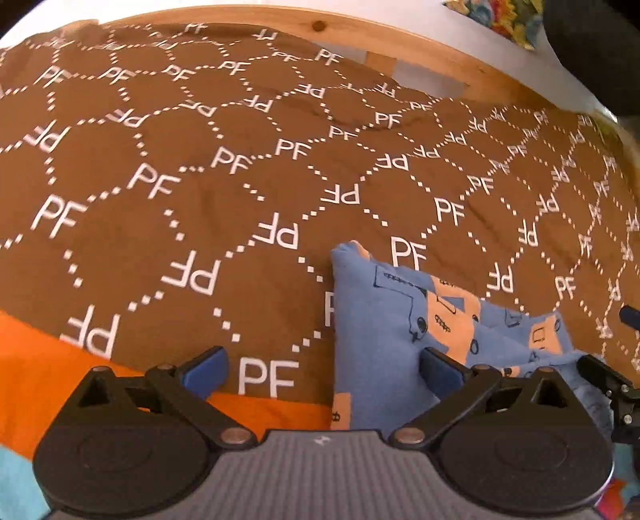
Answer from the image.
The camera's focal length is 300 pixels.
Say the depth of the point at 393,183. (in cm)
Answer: Roughly 24.9 cm.
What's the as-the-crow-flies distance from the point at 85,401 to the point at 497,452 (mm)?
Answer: Roughly 110 mm.
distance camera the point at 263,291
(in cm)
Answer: Roughly 17.9 cm.
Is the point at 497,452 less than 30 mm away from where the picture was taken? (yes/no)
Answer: No.
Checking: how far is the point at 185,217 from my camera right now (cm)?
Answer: Roughly 17.5 cm.
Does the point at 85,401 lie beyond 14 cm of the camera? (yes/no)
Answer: No.
